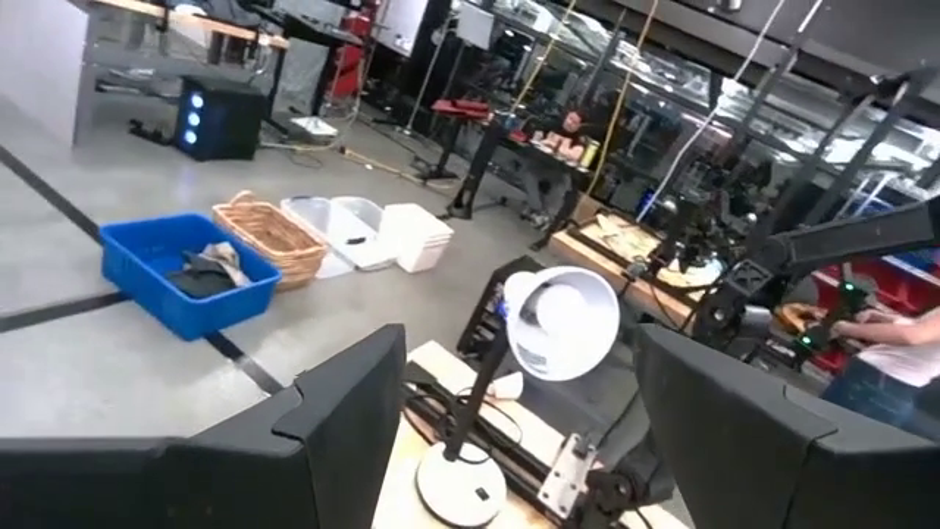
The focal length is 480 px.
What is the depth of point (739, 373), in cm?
8.0
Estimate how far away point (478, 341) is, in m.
2.454
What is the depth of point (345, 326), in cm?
226.8
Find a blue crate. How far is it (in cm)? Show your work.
Pixel: (144, 243)
Endpoints: (126, 222), (247, 318)
Size in the image = sqrt((247 - 126)**2 + (318 - 222)**2) = 154 px
Actual size ~ 61.5 cm
Distance = focal length * actual size / size in the image = 480 * 61.5 / 154 = 191.7 cm
